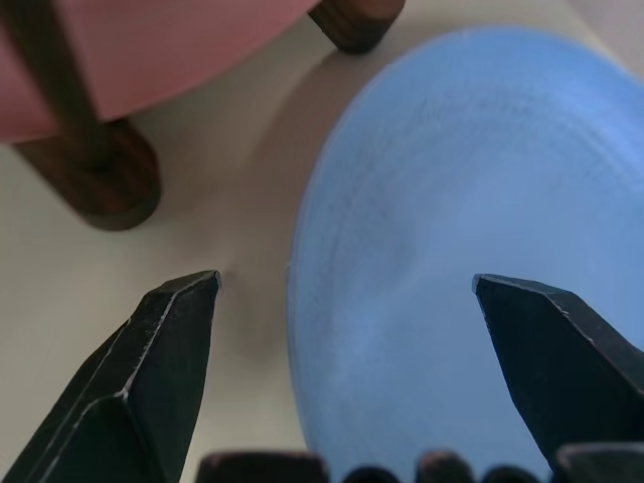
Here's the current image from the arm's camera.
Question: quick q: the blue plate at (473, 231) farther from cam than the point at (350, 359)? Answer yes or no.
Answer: Yes

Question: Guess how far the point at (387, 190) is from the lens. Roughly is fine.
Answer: 5in

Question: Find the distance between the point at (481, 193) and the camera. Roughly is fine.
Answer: 6in

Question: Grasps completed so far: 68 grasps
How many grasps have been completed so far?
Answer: 68 grasps

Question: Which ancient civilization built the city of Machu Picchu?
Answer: The Inca

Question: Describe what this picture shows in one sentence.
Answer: A dark two-fingered gripper is held over a round blue plate on a pale surface, next to a pinkish object with dark brown wood-look parts.

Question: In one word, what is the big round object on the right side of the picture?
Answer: Plate

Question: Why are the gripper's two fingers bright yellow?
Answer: They aren't yellow; they're dark, nearly black.

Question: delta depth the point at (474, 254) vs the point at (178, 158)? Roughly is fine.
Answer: 1in

